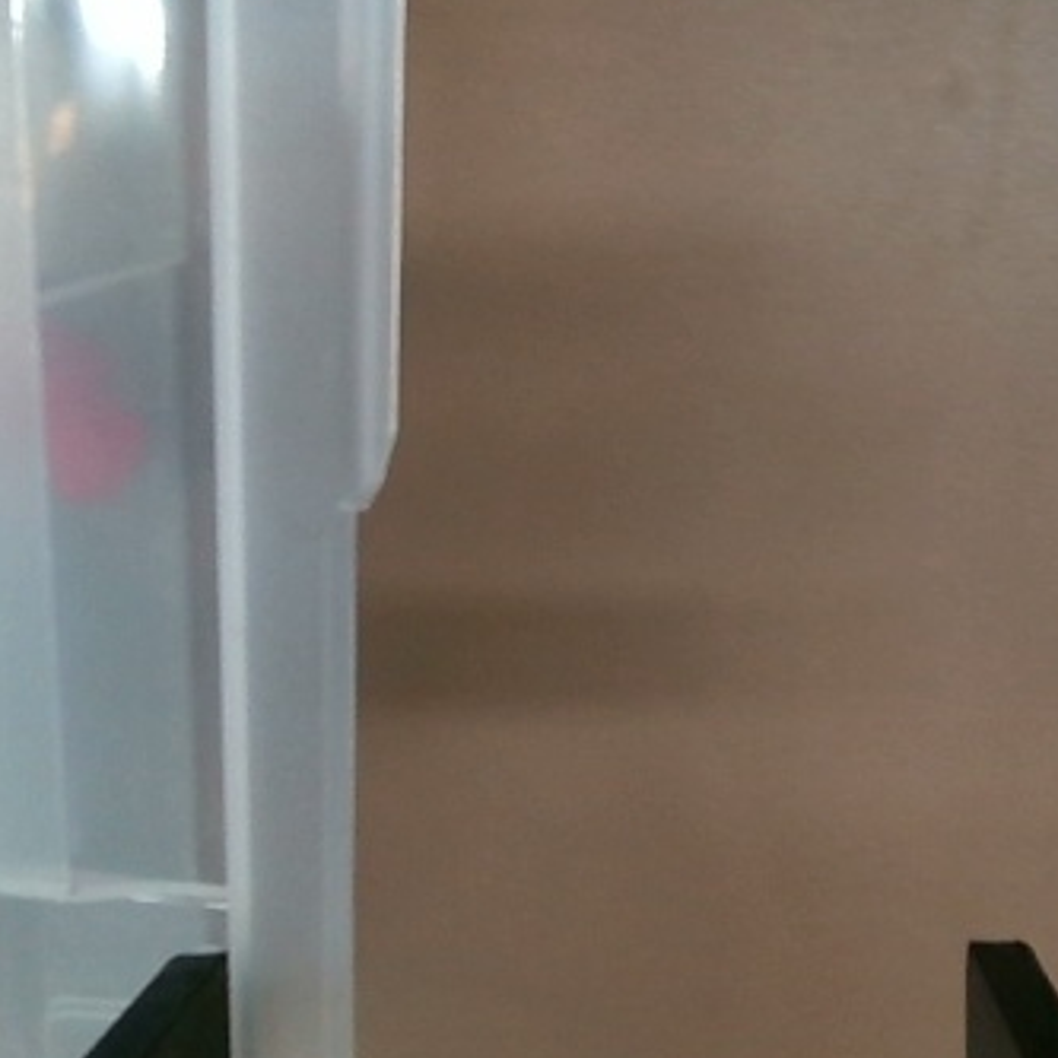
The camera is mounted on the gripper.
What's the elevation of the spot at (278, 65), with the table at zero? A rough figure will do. 144 millimetres.
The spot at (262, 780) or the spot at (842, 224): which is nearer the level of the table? The spot at (842, 224).
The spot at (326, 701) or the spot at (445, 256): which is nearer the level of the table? The spot at (445, 256).
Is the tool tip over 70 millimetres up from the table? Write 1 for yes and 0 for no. 1.
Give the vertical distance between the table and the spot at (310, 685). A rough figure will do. 159 millimetres.
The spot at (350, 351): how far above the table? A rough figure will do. 146 millimetres.
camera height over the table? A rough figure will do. 297 millimetres.
